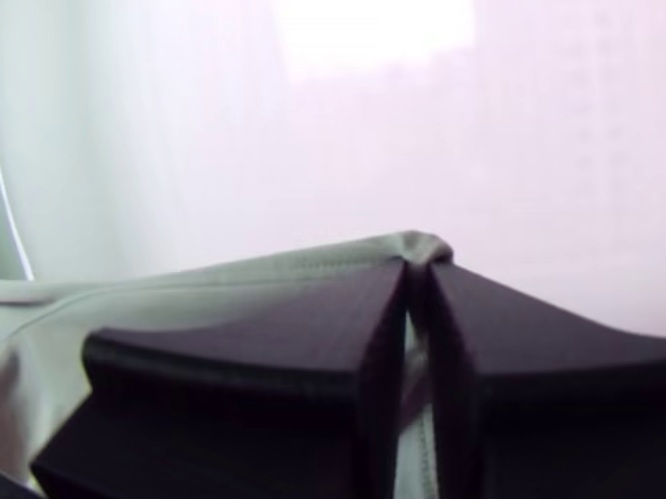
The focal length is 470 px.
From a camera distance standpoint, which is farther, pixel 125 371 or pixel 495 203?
pixel 495 203

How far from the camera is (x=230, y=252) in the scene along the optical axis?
830 mm

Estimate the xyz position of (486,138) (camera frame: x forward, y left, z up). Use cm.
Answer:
(59.7, -20.6, 14.7)

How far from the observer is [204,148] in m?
0.771

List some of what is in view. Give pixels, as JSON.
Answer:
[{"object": "shirt", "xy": [121, 305]}]

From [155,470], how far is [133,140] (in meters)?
0.900

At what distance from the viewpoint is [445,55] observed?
57.2 centimetres

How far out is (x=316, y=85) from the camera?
0.655 m

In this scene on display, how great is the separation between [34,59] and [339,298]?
116.7 centimetres

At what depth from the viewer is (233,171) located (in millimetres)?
765

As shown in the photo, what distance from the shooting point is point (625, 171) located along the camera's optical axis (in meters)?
0.543

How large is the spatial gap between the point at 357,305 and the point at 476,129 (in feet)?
1.914

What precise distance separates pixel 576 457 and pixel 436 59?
618mm

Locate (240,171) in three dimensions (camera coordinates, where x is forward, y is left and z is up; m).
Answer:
(0.760, 0.155, 0.123)

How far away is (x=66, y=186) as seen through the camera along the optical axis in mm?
966

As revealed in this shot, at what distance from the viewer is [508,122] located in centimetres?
57.7

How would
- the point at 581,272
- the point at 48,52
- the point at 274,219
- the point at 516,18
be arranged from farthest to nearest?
the point at 48,52 > the point at 274,219 > the point at 581,272 > the point at 516,18
